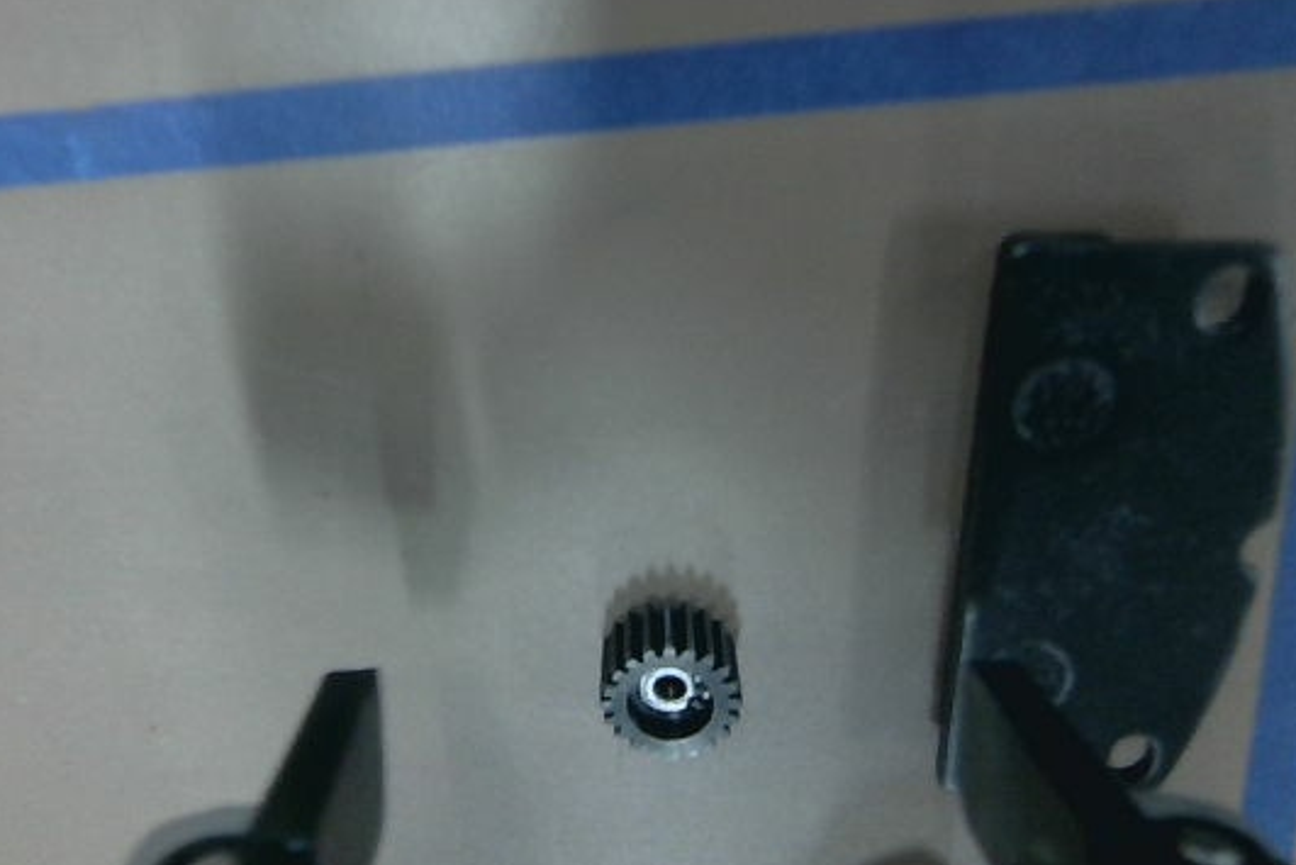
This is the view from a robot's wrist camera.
**Would you mind estimating how wide the small black bearing gear at (666, 676) is? (Unit: m)**
0.021 metres

**Say the depth of the small black bearing gear at (666, 676).
(A) 0.366 metres (B) 0.083 metres (C) 0.040 metres (D) 0.175 metres**
(D)

